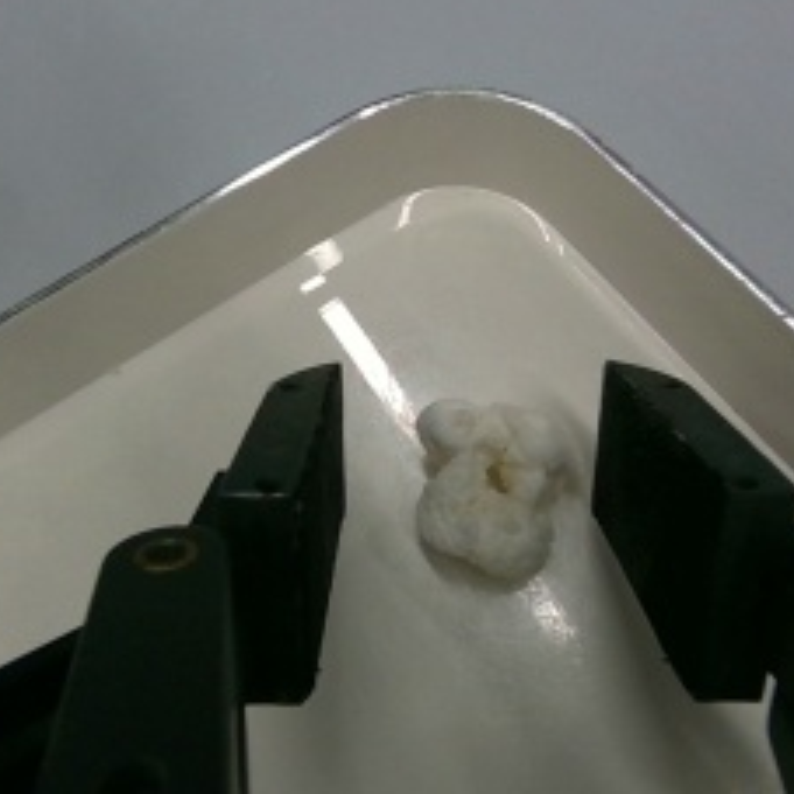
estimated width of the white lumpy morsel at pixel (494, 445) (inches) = 0.6
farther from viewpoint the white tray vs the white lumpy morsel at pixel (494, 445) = white tray
